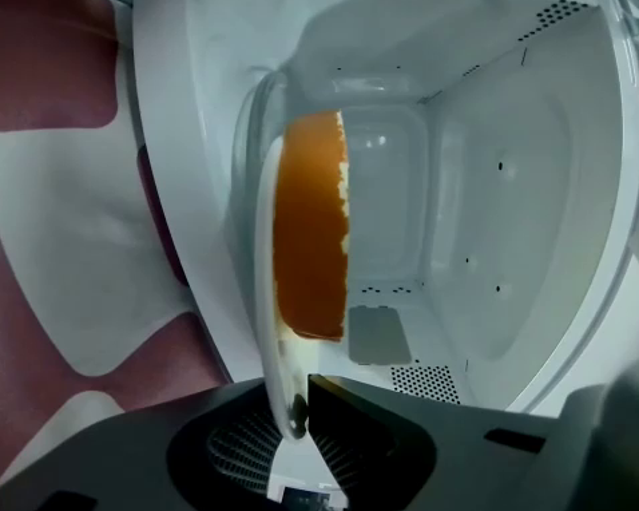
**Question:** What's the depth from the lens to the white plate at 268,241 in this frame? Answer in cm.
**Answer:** 6.4

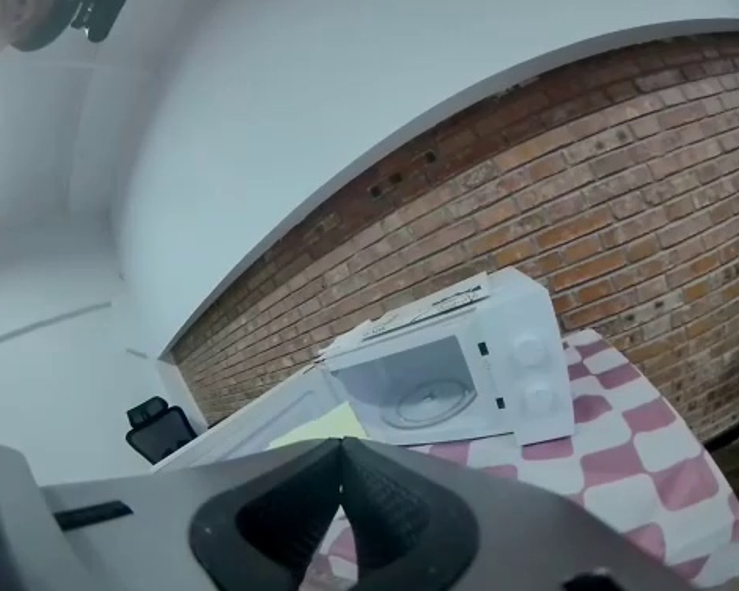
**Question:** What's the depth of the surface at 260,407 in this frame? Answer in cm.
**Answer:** 35.7

